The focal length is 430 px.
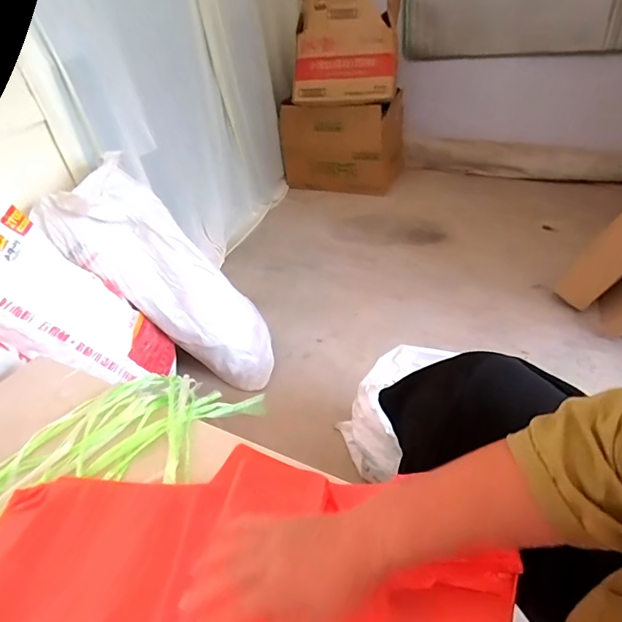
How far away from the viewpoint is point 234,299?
116.7 centimetres

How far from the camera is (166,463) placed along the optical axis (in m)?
0.556

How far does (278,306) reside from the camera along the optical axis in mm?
1473

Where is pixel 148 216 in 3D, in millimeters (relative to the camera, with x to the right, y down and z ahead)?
(-395, -230, 1050)

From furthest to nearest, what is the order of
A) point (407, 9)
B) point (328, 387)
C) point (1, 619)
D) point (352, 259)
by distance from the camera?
point (407, 9)
point (352, 259)
point (328, 387)
point (1, 619)

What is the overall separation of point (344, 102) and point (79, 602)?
1.762 meters

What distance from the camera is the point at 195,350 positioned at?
1179 millimetres

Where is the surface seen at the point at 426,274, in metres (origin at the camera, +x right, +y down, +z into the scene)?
(0.406, -0.126, 1.510)

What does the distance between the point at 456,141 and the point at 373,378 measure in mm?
1557

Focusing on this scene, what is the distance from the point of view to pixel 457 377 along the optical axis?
554 millimetres

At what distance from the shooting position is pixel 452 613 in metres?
0.399

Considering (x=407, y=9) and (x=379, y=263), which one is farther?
(x=407, y=9)

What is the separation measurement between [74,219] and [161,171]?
0.529m

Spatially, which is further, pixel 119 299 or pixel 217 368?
pixel 217 368

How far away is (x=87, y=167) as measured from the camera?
1157mm

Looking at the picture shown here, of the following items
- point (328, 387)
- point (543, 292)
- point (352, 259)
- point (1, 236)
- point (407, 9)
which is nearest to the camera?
point (1, 236)

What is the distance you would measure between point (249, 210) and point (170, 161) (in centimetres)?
48.6

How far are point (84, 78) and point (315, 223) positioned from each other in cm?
96.5

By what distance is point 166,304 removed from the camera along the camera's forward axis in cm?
110.9

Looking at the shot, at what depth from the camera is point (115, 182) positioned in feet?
3.323

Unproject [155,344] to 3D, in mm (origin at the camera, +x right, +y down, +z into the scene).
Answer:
(-410, 90, 1134)

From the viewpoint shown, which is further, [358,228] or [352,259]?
[358,228]

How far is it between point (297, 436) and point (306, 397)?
10.8cm
